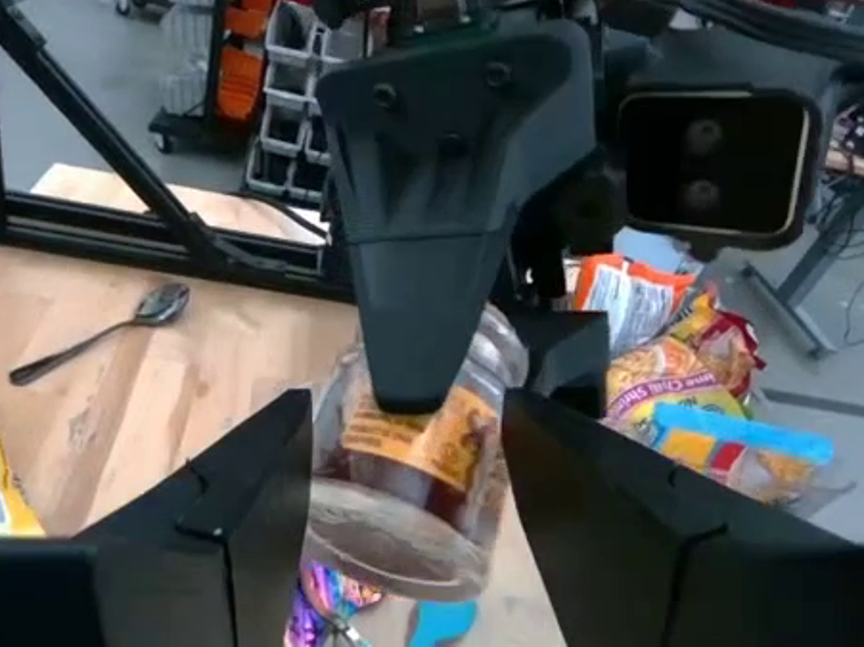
Depth to the orange label at pixel (433, 443), please. Measure in cm. Digits only. 10.3
how much do we shift the wrist sideways to center the fingers on the orange label at pixel (433, 443)
Measure in cm. right 0.4
